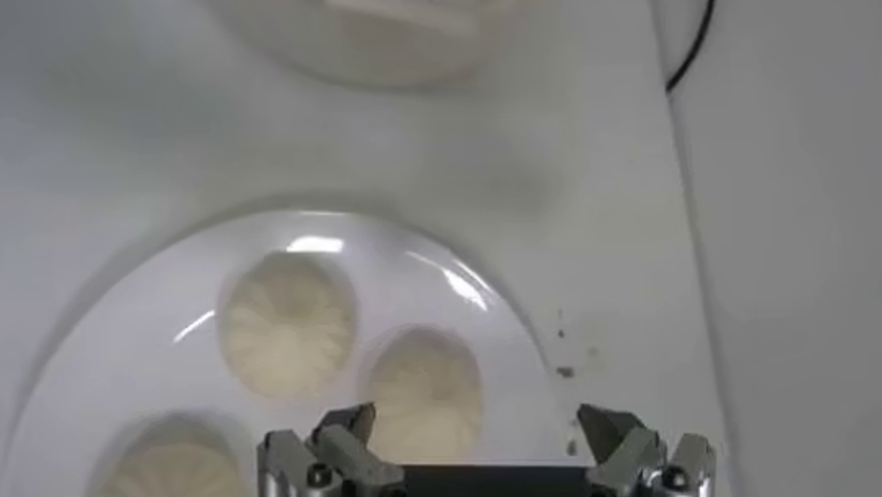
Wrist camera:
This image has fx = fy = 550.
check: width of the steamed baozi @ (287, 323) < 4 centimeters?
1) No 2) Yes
1
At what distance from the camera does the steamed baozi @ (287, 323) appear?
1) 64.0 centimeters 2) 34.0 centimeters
2
